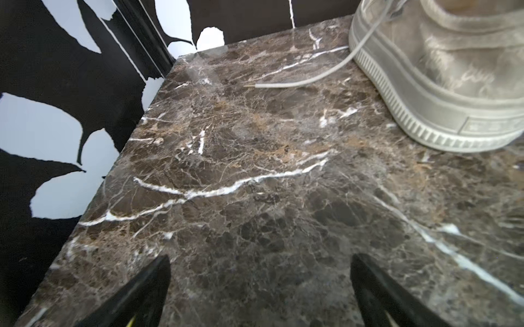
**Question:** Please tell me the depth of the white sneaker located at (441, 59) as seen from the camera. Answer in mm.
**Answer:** Around 129 millimetres

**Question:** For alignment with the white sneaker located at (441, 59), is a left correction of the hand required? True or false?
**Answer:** False

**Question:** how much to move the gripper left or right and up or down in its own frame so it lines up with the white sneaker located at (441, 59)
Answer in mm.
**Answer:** Right by 130 millimetres and up by 88 millimetres

